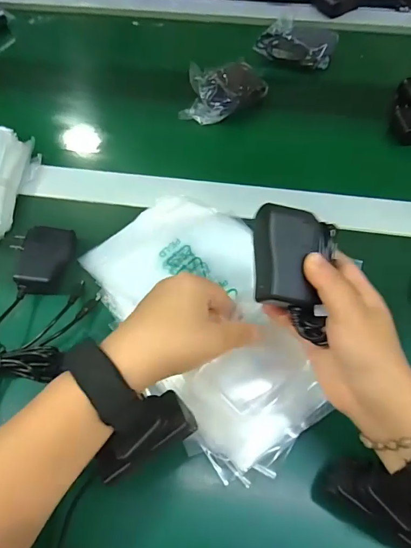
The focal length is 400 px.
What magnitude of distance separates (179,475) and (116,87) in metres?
2.669

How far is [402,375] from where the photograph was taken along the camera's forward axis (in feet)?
0.853

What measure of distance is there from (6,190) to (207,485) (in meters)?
0.378

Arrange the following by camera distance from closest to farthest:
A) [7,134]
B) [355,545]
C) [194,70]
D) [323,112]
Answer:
[355,545], [7,134], [194,70], [323,112]

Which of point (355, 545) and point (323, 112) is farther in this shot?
point (323, 112)

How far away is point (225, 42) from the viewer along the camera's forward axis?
3.722 ft

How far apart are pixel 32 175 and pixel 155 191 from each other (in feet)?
0.507

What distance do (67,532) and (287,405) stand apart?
187mm

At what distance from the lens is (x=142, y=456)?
26.5 cm

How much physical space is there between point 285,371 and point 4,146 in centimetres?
40.5

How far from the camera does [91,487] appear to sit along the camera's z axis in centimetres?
28.9

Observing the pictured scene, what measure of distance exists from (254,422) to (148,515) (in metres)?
0.105

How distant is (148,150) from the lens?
2.646m

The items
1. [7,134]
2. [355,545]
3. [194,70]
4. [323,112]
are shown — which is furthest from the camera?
[323,112]

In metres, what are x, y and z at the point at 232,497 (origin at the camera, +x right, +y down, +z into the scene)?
(0.021, 0.172, 0.309)

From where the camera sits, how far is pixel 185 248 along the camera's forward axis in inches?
16.02

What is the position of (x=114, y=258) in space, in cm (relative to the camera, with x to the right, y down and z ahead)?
(-9.3, -1.6, 41.1)

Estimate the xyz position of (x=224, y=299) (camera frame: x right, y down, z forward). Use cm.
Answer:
(1.5, 2.0, 31.5)

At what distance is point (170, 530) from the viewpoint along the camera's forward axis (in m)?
0.293

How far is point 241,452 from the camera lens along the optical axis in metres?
0.322

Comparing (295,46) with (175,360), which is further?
(295,46)

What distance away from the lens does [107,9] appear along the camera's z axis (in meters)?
0.772

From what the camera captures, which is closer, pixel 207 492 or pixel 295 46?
pixel 207 492
